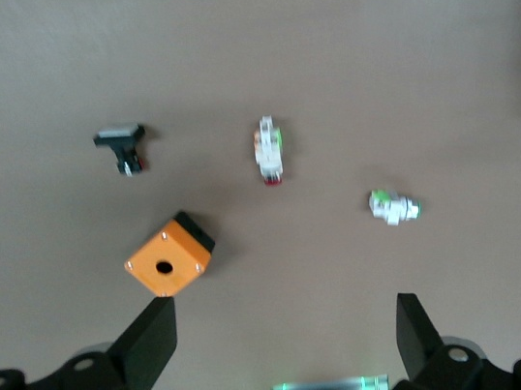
side offset from the jaws to the orange box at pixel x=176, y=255	6.2 in to the left
